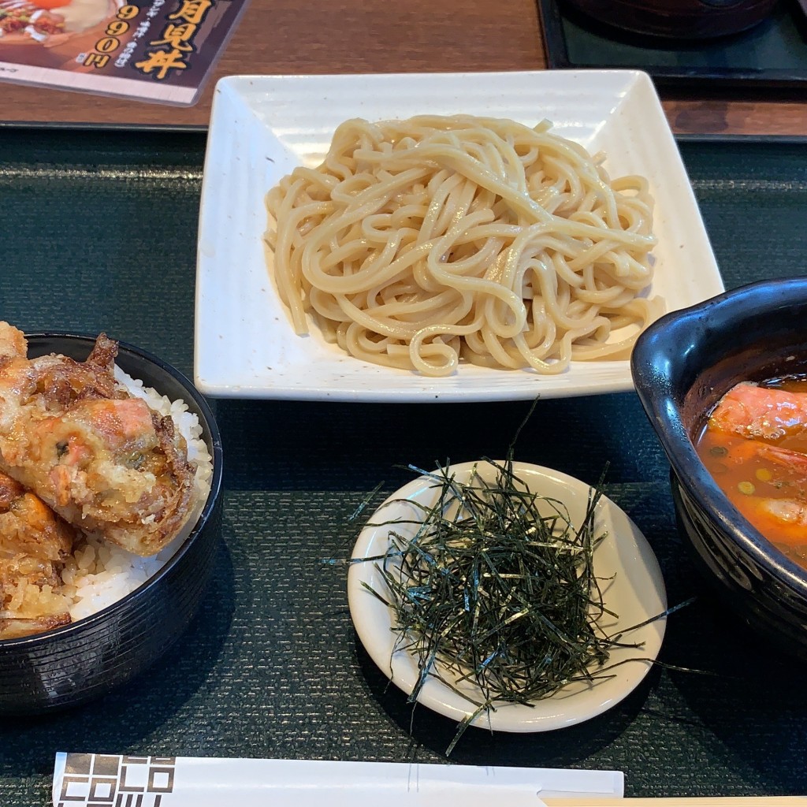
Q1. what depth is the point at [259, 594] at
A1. 39.2 cm

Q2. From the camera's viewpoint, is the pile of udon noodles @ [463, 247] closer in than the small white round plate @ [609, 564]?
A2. no

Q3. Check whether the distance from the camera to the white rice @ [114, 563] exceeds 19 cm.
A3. yes

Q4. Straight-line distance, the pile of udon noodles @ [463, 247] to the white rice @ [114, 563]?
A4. 21.4 cm

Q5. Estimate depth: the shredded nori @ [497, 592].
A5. 37.6 cm

